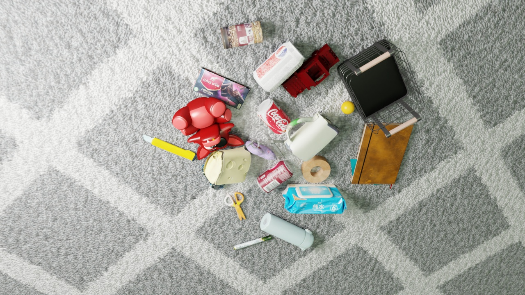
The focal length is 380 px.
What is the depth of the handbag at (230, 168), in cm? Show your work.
Opposite edges: (203, 166), (249, 165)
Physical size ≈ 14.0 cm
Size in the image = √((249 − 203)² + (166 − 165)²) = 46 px
Depth = focal length × physical size ÷ size in the image = 380 × 14.0 ÷ 46 = 115.7 cm
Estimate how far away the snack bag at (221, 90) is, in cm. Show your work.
Opposite edges: (197, 78), (244, 99)
Physical size ≈ 15.0 cm
Size in the image = √((244 − 197)² + (99 − 78)²) = 51 px
Depth = focal length × physical size ÷ size in the image = 380 × 15.0 ÷ 51 = 111.8 cm
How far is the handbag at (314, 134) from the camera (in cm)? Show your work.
Opposite edges: (292, 153), (329, 120)
Physical size ≈ 14.9 cm
Size in the image = √((329 − 292)² + (153 − 120)²) = 50 px
Depth = focal length × physical size ÷ size in the image = 380 × 14.9 ÷ 50 = 113.2 cm
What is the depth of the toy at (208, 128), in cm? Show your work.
Opposite edges: (194, 99), (215, 150)
Physical size ≈ 16.2 cm
Size in the image = √((215 − 194)² + (150 − 99)²) = 55 px
Depth = focal length × physical size ÷ size in the image = 380 × 16.2 ÷ 55 = 111.9 cm
